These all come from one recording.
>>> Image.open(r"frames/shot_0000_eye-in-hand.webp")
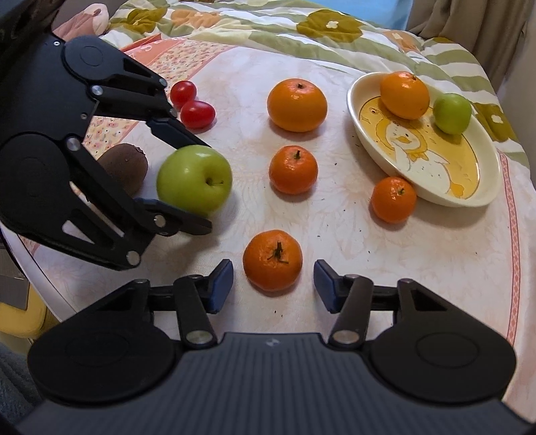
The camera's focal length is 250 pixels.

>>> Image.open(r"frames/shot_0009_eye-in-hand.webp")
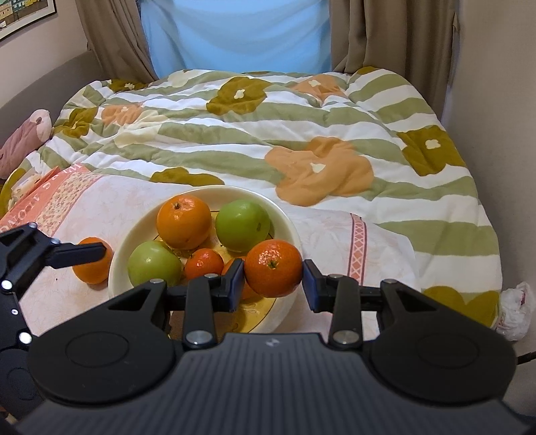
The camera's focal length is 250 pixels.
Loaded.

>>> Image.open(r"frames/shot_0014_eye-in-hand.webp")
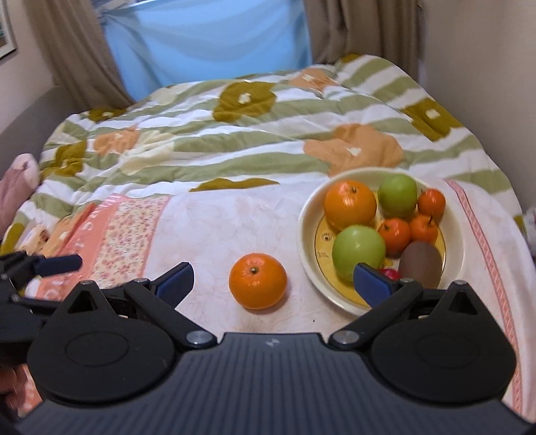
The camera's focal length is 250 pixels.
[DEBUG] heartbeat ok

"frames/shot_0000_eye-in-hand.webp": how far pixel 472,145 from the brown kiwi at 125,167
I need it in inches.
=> 14.8 in
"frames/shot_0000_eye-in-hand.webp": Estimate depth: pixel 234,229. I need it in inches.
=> 7.3 in
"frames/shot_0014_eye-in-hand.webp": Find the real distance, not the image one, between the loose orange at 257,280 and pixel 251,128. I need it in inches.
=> 25.5 in
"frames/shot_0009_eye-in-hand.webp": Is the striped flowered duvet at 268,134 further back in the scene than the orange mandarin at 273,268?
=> Yes
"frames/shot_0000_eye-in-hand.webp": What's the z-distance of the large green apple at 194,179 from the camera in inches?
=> 5.8 in
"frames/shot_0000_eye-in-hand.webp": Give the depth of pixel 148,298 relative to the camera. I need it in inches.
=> 3.1 in
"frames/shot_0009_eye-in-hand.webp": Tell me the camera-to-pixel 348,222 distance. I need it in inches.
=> 11.2 in
